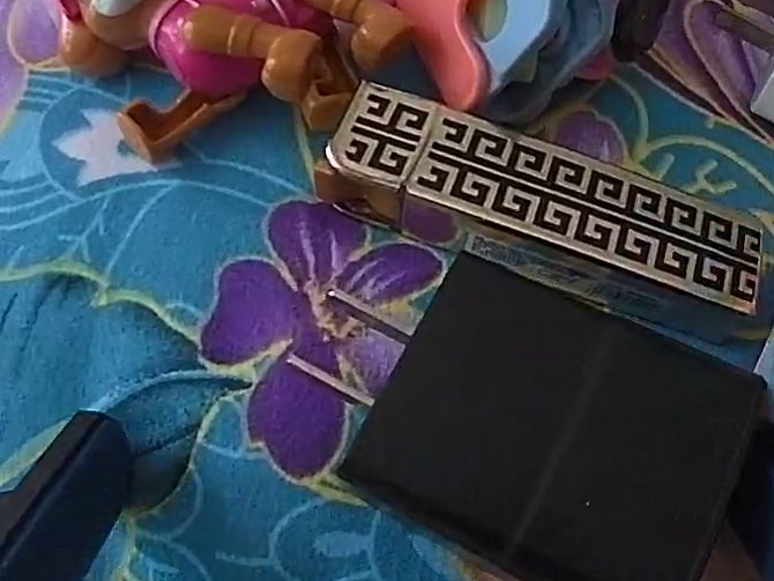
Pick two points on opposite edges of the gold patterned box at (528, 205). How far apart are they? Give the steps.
Real size ≈ 8.0 cm
Opposite edges: (336, 134), (759, 291)
Apparent size = sqrt((759 - 336)^2 + (291 - 134)^2) = 451 px
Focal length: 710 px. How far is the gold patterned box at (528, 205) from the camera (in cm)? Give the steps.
Depth = focal length * real size / apparent size = 710 * 8.0 / 451 = 12.6 cm
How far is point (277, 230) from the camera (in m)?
0.129
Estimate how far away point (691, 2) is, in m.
0.162
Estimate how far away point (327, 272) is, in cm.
12.6
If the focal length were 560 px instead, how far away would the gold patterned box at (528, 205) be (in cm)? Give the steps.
Depth = focal length * real size / apparent size = 560 * 8.0 / 451 = 9.9 cm
